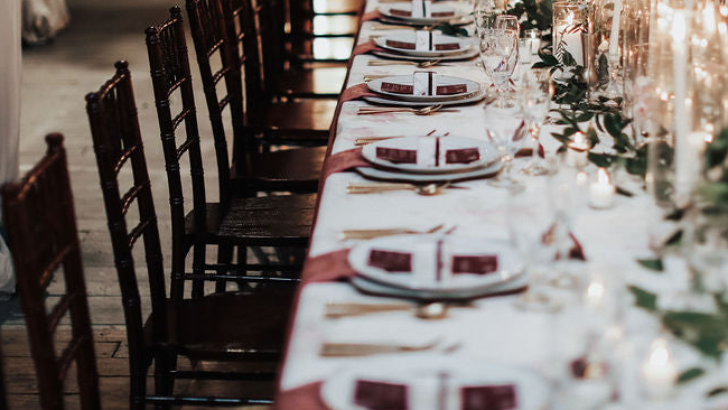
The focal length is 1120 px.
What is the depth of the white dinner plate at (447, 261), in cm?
167.5
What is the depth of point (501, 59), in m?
2.465
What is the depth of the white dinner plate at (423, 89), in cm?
265.2
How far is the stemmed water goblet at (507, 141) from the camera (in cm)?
203.5
